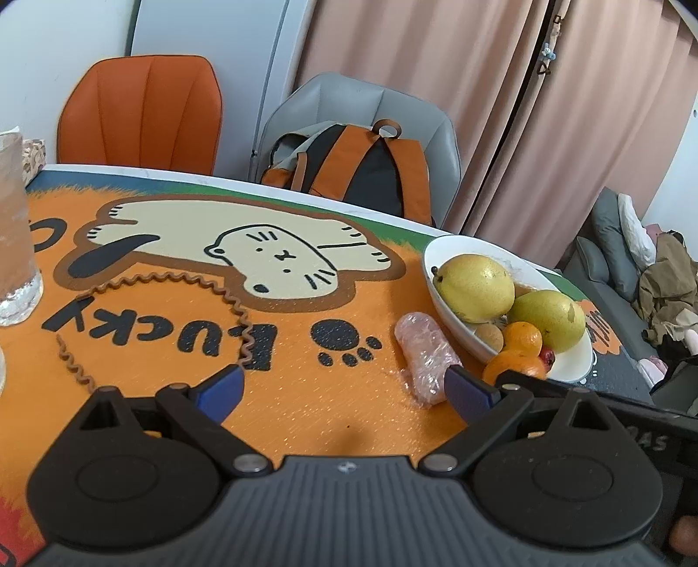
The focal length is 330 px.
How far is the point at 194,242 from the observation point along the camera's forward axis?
0.907 feet

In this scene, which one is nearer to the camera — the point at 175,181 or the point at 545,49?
the point at 175,181

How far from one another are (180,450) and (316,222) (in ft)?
1.071

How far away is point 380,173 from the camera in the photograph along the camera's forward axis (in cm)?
63.5

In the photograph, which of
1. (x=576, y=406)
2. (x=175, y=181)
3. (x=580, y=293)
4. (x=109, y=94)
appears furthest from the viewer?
(x=109, y=94)

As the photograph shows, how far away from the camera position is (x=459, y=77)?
114.1 centimetres

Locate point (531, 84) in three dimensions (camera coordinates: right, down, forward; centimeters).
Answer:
(87.8, -97.3, 111.6)

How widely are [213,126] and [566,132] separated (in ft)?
5.300

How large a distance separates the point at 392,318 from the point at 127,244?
0.249 metres

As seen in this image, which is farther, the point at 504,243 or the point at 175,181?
the point at 504,243

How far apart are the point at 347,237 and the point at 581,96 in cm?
169.3

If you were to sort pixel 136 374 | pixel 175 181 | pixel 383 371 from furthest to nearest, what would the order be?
pixel 175 181, pixel 383 371, pixel 136 374

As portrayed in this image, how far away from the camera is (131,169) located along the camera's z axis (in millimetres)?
358

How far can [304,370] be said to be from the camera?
0.208 m

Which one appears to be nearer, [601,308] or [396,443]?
[396,443]

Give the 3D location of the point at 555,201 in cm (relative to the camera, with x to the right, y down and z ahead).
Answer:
(118.5, -50.7, 151.1)

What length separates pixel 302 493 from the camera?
0.167ft

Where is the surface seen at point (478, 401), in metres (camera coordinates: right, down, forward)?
(0.047, 0.039, 0.102)

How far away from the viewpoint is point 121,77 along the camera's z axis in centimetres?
57.6

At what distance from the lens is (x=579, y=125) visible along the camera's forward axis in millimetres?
1205

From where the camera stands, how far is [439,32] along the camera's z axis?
1005 millimetres

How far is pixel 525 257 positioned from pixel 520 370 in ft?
6.244

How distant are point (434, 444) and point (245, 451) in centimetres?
16.0
